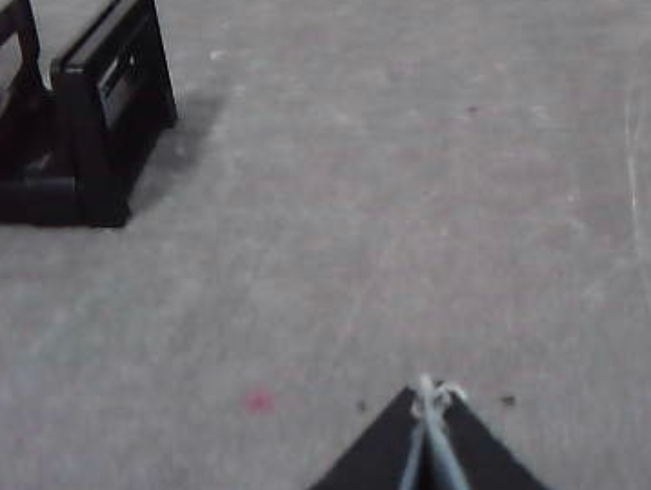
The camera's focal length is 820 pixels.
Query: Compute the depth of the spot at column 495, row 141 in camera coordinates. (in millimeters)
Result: 449 millimeters.
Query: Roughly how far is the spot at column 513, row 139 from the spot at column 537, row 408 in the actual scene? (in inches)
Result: 8.2 inches.
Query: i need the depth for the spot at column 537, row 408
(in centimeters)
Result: 28.1 centimeters.
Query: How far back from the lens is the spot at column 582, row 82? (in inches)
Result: 20.0 inches.
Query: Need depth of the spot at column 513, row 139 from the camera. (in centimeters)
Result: 44.9 centimeters.
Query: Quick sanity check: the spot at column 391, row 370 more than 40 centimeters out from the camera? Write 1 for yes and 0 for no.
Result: 0
